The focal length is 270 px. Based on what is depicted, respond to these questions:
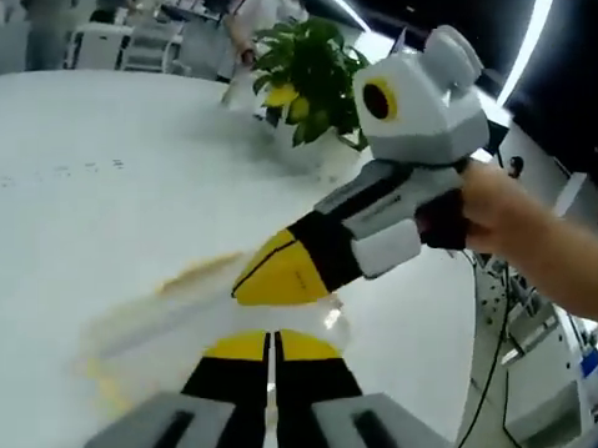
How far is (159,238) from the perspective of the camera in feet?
0.843

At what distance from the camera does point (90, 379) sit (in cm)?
12.0

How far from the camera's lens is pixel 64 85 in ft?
1.257

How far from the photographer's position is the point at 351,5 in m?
3.811

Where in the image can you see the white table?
[15, 211]

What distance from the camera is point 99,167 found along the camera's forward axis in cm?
27.8

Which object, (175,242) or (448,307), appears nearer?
(175,242)

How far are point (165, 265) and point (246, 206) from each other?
0.555 ft

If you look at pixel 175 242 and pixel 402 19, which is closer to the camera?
pixel 175 242

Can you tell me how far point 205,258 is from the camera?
0.892ft

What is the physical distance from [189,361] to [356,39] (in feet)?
19.929

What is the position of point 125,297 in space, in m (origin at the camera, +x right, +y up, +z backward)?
(-0.150, -0.068, -0.188)

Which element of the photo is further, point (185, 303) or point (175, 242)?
point (175, 242)

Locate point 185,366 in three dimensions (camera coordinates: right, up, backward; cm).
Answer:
(-8.8, -11.6, -17.5)

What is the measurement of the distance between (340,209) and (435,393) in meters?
0.304

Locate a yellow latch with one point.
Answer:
[196, 271]

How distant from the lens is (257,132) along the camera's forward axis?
65.0cm

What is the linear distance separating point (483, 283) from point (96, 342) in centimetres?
310.7

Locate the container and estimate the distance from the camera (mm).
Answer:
(190, 305), 222 mm

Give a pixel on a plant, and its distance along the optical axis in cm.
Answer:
(308, 74), 41.3 cm

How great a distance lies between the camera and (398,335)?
0.324 m
